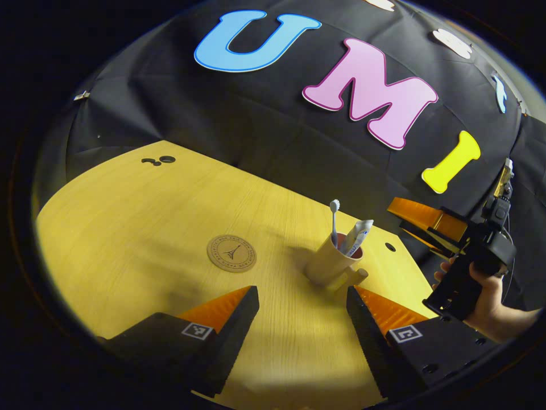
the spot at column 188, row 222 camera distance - 337 millimeters.
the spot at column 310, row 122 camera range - 473 millimeters.
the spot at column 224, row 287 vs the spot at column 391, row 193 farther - The spot at column 391, row 193.
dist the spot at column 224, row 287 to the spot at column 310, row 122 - 503 millimeters.
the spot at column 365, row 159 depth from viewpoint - 505 millimeters.
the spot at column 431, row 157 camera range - 429 millimeters.
